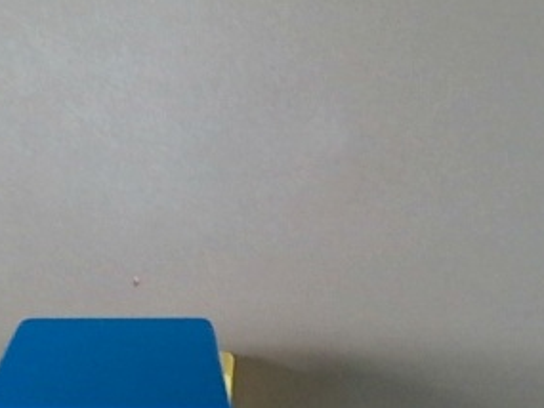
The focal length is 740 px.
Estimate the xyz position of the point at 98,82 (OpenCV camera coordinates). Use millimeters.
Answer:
(-85, -59, 352)

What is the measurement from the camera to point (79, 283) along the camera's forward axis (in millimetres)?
351

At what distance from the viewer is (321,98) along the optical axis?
1.165 ft

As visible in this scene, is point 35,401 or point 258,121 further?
point 258,121

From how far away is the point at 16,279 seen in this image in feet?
1.147

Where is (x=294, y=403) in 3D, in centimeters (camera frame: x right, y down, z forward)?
(1.0, 9.4, 35.4)

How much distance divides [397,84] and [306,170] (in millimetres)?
58

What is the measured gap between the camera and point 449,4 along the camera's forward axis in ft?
1.173

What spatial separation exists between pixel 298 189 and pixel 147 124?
78 mm

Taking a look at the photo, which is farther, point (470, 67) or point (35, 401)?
point (470, 67)

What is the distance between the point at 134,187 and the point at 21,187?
5.6 centimetres

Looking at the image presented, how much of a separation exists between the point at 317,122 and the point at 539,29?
0.109m

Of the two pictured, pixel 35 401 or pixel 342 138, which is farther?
pixel 342 138

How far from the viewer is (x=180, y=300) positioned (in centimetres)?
35.2

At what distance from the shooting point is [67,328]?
172 millimetres

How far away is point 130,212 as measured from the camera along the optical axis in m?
0.352

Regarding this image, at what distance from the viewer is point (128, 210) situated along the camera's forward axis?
1.154ft

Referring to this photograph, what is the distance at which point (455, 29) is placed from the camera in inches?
14.07

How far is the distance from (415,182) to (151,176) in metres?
0.123

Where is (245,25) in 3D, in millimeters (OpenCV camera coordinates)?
(-13, -85, 354)

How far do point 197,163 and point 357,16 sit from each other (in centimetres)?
10.2
